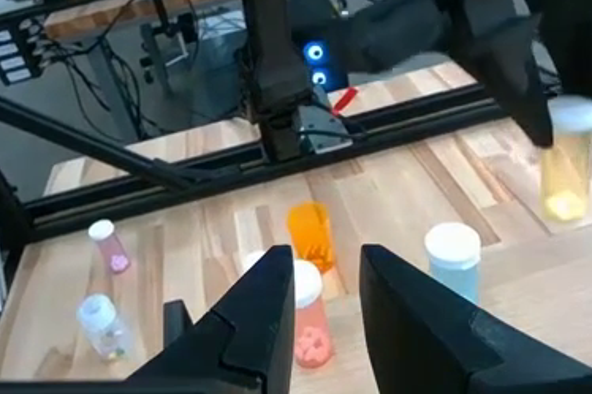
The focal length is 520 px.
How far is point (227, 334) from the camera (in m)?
0.067
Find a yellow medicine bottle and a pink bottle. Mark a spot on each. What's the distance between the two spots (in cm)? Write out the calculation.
Yellow medicine bottle: pixel (564, 155), depth: about 25.1 cm
Pink bottle: pixel (311, 318), depth: about 25.8 cm
Gap in the image plane: about 14.8 cm
Depth gap = 25.8 - 25.1 = 0.7 cm
Distance = sqrt(gap in the image plane^2 + depth gap^2) = sqrt(14.8^2 + 0.7^2) = 14.8 cm
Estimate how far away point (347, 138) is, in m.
0.677
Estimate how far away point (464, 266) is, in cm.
24.6
